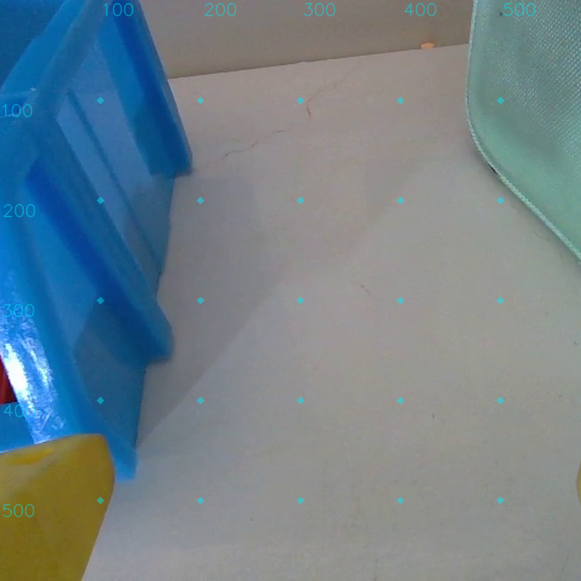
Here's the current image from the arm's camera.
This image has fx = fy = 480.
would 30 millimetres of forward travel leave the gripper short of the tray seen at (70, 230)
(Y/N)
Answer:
Y
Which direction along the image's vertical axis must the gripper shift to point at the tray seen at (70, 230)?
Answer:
up
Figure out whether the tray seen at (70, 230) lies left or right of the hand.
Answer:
left
